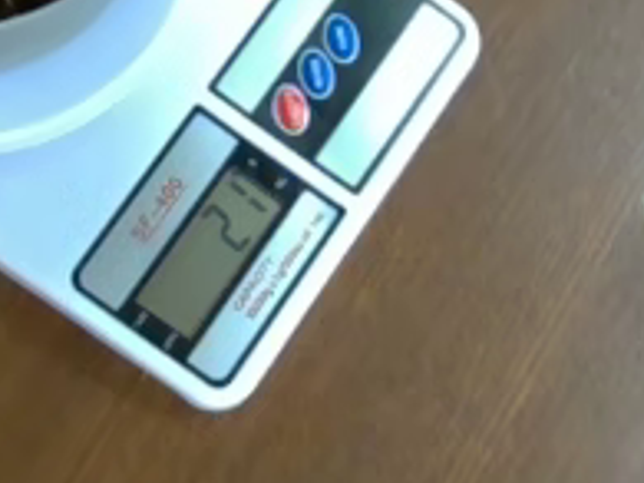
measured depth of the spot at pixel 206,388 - 0.31 meters.
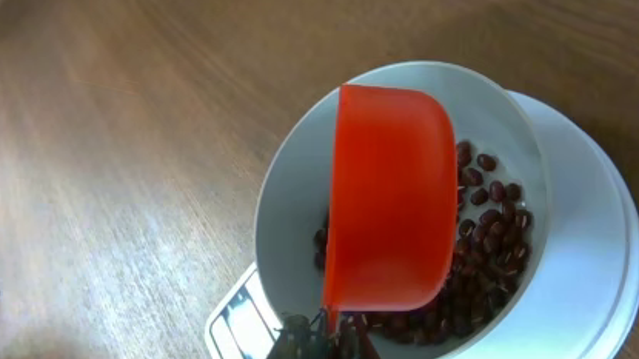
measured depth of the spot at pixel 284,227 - 0.22 meters.
